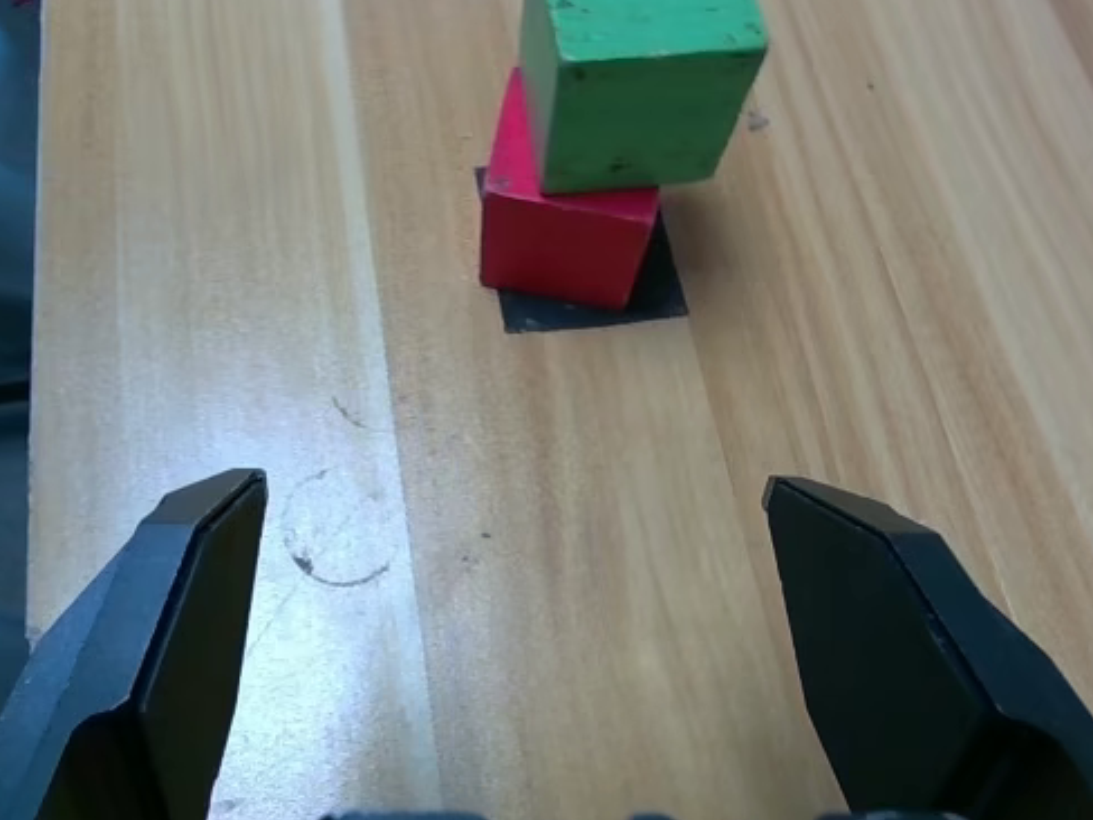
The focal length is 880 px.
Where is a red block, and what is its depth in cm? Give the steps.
Location: (576, 247)
Endpoints: (488, 174), (655, 215)
Size in the image = sqrt((655 - 488)**2 + (215 - 174)**2) = 172 px
True size ~ 4.0 cm
Depth = focal length * true size / size in the image = 880 * 4.0 / 172 = 20.5 cm
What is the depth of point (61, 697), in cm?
7.8
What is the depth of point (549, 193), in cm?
20.6
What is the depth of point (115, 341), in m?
0.236
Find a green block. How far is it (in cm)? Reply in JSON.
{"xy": [641, 34], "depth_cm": 17.3}
